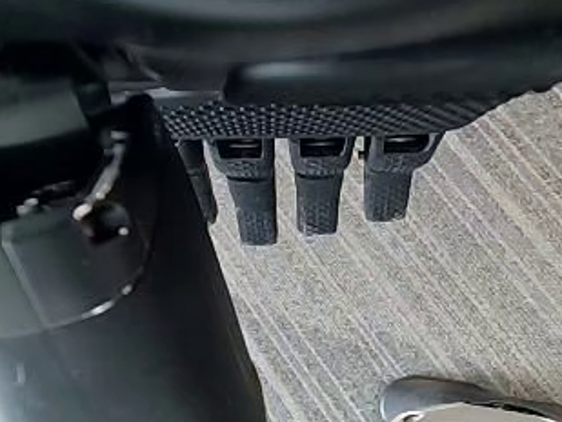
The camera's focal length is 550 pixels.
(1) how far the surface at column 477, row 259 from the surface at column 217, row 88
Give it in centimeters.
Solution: I'd say 53.5 centimeters.
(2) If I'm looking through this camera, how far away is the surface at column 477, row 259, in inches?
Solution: 21.8 inches.
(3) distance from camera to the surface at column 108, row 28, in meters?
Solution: 0.053 meters from the camera.
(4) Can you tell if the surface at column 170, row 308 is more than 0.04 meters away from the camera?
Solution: yep
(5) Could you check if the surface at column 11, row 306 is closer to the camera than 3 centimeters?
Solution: nope
